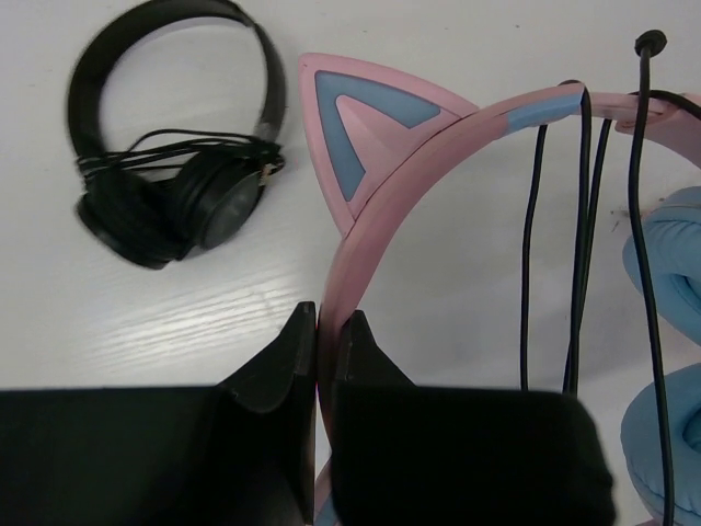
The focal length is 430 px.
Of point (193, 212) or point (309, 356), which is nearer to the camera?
point (309, 356)

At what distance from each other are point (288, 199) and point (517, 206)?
0.573 ft

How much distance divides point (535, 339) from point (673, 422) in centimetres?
18.0

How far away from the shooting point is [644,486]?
0.157 meters

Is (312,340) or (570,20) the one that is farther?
(570,20)

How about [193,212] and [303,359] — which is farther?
[193,212]

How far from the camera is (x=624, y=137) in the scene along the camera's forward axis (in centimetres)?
33.3

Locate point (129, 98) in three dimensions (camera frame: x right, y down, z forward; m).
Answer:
(-0.161, -0.123, 0.310)

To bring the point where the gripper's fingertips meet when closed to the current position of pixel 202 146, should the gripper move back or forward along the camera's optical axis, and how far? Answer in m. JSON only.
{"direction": "forward", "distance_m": 0.114}

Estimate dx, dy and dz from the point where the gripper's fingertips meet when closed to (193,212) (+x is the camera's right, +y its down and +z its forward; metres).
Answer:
(-0.088, -0.050, 0.108)

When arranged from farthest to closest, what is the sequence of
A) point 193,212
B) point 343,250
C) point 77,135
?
point 77,135 → point 193,212 → point 343,250

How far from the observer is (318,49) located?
0.319 m

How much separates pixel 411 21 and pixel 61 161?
279 mm

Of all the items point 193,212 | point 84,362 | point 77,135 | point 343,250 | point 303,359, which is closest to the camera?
point 303,359

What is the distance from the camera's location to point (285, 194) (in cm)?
32.0

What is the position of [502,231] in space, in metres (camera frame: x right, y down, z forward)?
(0.116, -0.027, 0.329)

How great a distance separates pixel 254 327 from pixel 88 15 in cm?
25.7

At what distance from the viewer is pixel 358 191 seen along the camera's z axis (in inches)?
4.81

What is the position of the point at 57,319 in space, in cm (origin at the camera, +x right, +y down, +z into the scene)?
(-21.5, 3.8, 31.2)

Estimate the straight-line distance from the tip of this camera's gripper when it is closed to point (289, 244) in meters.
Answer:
0.179

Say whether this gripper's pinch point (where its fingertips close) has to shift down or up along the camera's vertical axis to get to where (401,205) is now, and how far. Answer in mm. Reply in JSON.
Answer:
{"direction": "up", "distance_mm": 34}

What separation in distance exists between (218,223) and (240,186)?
2.7 centimetres

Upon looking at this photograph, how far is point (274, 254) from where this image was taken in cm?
32.0

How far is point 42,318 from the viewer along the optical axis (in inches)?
12.26

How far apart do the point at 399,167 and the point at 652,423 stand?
5.35 inches

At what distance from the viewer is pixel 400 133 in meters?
0.122

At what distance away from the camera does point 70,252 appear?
31.2 cm
